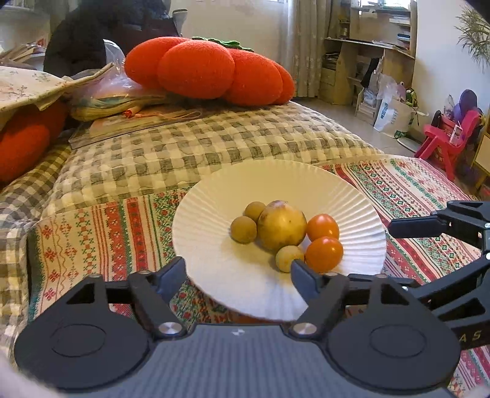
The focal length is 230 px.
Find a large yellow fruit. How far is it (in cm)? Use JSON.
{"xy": [281, 224], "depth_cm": 21.1}
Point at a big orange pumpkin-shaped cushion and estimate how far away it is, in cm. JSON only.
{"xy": [196, 68], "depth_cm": 31.1}
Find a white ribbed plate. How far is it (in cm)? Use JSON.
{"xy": [240, 277], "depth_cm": 19.2}
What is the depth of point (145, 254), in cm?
24.2
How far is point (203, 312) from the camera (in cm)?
18.6
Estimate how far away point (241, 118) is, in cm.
36.5
